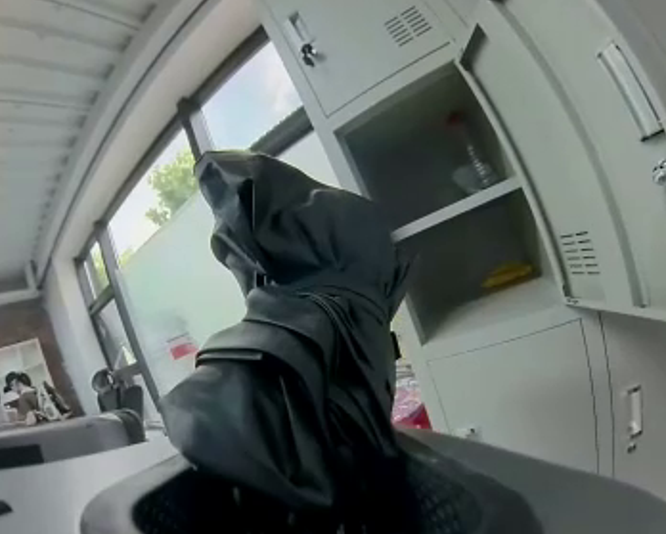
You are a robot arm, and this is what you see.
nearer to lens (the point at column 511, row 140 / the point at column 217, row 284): point at column 511, row 140
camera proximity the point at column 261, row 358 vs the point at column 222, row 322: point at column 261, row 358
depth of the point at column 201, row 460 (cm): 6
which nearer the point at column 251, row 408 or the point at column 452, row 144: point at column 251, row 408
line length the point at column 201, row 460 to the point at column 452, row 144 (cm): 84
